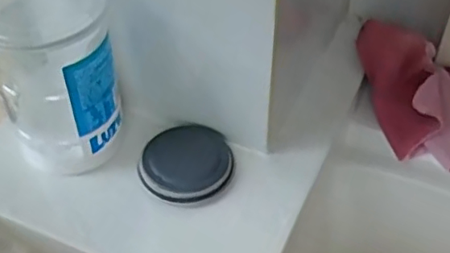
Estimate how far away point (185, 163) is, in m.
0.502
